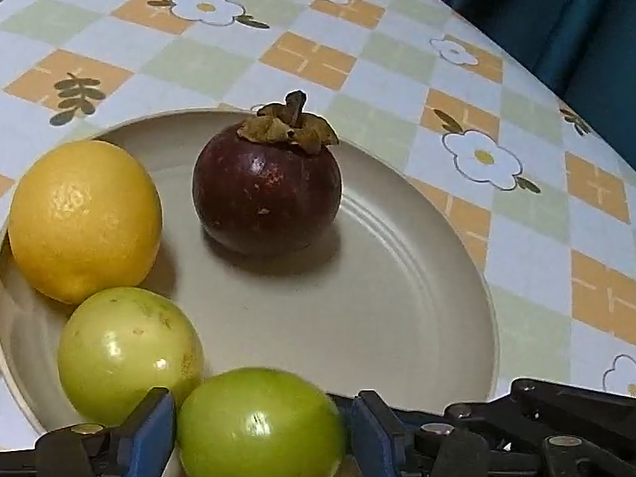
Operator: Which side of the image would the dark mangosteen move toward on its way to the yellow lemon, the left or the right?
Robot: left
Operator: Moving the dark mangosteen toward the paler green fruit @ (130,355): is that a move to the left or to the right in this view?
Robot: left
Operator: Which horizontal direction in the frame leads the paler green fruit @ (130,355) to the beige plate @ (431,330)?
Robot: right
